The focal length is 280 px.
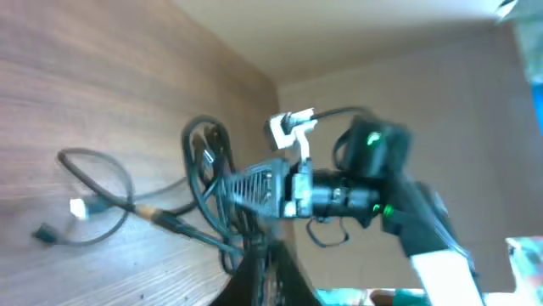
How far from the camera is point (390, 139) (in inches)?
12.32

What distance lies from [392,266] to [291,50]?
774 millimetres

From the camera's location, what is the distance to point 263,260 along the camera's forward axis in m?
0.080

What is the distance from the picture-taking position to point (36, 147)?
32.0cm

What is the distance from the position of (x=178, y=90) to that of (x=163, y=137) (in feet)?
0.380

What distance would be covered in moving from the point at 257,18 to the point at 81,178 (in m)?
0.532

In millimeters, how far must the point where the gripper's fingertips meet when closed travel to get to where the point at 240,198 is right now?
227

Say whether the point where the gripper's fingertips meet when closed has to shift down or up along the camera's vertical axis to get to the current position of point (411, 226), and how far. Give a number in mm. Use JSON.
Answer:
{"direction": "down", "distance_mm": 47}

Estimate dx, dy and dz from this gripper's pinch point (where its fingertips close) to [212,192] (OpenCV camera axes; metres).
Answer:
(-0.069, 0.012, 0.228)

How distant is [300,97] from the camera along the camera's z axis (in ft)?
3.574

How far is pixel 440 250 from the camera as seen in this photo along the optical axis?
305mm

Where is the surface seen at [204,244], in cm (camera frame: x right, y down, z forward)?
(-13.9, 18.7, 56.7)

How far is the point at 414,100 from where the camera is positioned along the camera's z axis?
3.016 feet

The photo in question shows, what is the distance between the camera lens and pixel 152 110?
0.493 m

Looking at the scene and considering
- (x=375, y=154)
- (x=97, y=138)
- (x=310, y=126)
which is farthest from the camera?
(x=97, y=138)

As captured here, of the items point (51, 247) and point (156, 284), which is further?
point (156, 284)

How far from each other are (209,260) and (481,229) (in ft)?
2.625

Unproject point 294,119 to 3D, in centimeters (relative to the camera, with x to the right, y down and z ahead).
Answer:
(2.9, -4.4, 35.1)

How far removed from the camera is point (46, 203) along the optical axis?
0.320 meters

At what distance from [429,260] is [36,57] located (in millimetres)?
529

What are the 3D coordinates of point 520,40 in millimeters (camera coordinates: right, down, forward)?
(725, -330, 795)

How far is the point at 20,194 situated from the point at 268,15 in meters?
0.601

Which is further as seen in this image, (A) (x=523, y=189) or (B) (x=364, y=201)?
(A) (x=523, y=189)

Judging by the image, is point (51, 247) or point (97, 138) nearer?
point (51, 247)

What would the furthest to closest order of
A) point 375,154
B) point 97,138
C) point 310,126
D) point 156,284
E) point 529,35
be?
point 529,35 → point 156,284 → point 97,138 → point 310,126 → point 375,154

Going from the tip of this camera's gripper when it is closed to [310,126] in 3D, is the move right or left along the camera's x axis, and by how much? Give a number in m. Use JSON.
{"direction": "right", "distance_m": 0.050}

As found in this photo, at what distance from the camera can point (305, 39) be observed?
793mm
